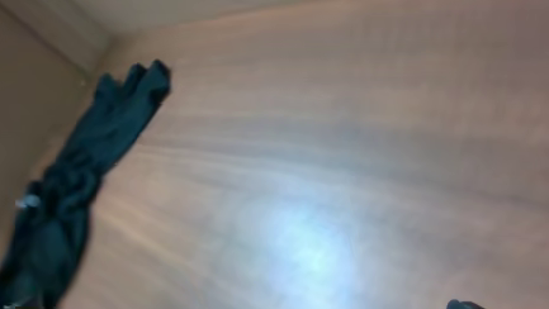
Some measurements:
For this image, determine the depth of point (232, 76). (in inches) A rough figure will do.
~23 in
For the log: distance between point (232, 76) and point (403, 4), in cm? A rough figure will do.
~24 cm
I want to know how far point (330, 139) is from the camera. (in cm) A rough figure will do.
~41 cm
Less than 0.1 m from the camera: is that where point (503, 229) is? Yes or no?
no
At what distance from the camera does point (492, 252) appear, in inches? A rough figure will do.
~11 in
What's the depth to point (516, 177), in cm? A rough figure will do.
~29 cm
